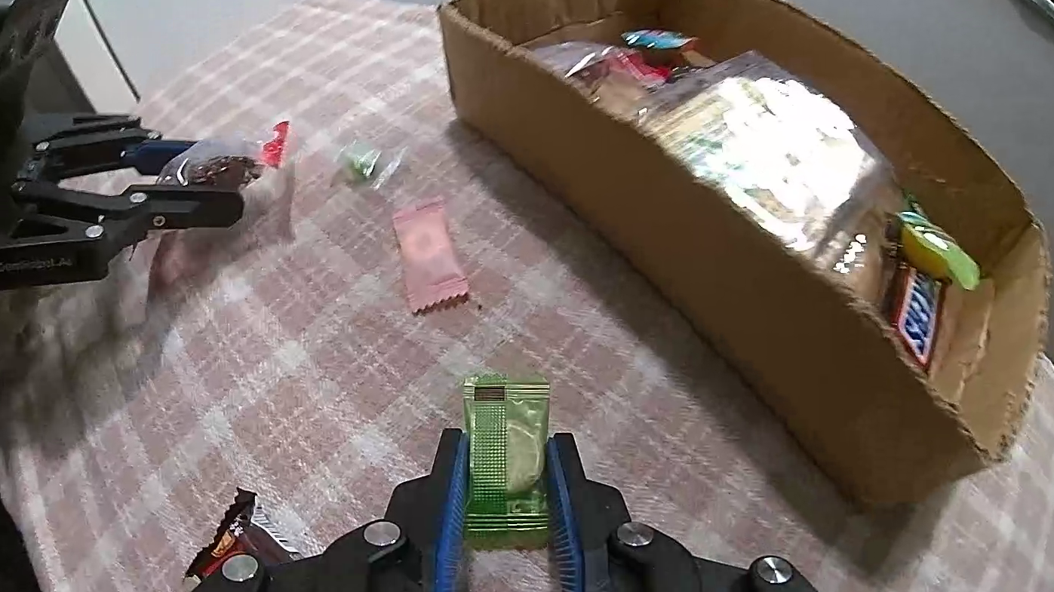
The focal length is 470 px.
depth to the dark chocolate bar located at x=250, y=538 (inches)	4
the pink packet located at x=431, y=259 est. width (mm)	21
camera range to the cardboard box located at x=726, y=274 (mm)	116
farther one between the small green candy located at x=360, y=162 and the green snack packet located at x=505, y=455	small green candy
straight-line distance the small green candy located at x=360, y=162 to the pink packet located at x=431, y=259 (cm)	8
